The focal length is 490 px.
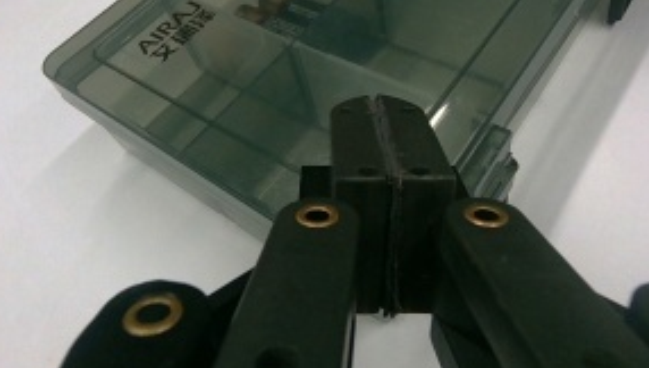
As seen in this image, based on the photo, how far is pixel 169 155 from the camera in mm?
136

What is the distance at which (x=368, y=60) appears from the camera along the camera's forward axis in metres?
0.191

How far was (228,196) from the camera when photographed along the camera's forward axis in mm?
129

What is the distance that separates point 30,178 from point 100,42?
0.235ft

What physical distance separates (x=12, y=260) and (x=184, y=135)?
3.67 inches

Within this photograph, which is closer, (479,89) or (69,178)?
(479,89)

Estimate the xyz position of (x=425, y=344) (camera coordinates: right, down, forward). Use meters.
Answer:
(0.028, 0.044, 0.137)

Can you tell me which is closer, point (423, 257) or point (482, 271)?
point (482, 271)

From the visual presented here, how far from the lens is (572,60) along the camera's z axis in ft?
0.591

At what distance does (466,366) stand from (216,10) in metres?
0.134

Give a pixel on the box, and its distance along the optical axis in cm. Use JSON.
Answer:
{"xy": [314, 35], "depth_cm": 15.8}

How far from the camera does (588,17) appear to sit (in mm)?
186

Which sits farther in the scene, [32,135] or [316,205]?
[32,135]

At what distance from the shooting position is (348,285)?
65 mm

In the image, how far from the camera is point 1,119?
22.3cm

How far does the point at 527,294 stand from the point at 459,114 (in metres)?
0.067

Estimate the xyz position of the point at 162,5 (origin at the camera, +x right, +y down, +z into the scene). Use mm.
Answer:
(-58, -64, 175)

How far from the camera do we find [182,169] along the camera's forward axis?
0.462ft
